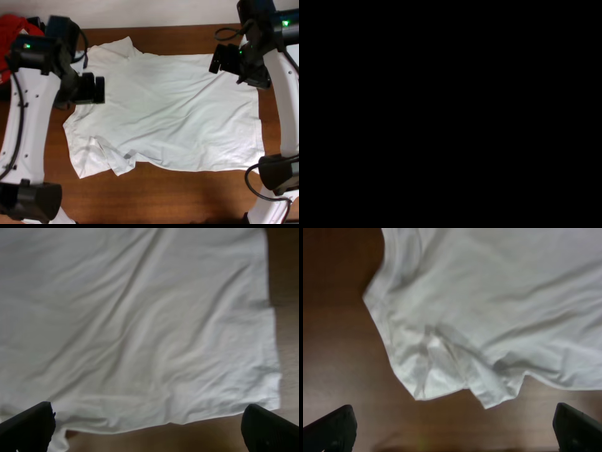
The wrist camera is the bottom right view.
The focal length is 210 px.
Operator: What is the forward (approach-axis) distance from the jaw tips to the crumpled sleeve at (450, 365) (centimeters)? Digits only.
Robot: 23.0
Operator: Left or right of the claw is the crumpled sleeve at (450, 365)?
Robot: left
